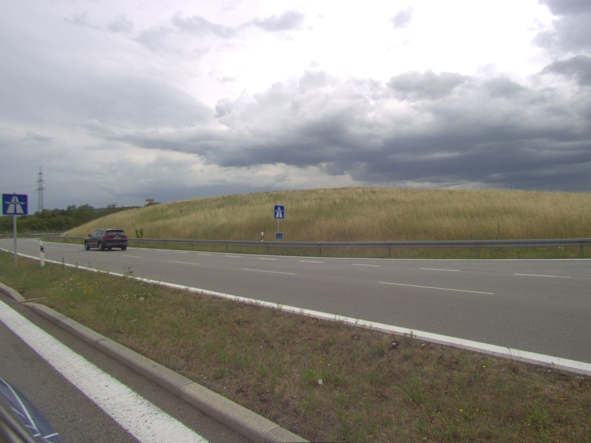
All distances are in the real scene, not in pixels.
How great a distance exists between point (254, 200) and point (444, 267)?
41.8 m

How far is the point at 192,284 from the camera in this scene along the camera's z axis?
32.2 ft

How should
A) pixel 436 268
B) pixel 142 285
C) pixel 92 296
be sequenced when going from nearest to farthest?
pixel 92 296 < pixel 142 285 < pixel 436 268

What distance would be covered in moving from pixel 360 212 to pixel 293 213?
26.2ft

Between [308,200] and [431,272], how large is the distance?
110 ft

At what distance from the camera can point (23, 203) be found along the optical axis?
15.5m

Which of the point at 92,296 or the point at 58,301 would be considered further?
the point at 92,296

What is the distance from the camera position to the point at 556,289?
7737 millimetres

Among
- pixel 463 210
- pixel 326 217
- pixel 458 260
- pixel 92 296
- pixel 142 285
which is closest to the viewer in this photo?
pixel 92 296

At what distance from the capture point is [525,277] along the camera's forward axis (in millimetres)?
9602

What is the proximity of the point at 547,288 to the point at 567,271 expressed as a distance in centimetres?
363

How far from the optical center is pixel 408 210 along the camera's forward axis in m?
29.5

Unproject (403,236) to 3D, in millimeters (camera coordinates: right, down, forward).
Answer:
(6818, 904, 22898)

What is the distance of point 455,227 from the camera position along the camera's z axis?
21.4 meters

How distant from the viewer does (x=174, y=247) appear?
93.6 ft

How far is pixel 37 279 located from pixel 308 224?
2214 centimetres

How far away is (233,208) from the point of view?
48.5 m

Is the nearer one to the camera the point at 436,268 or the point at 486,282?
the point at 486,282

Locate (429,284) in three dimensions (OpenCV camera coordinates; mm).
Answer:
(3282, 1493, 8871)

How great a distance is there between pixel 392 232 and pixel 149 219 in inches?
1594

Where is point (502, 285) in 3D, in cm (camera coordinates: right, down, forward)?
(482, 147, 839)

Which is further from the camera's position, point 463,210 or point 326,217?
point 326,217

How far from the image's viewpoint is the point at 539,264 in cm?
1292
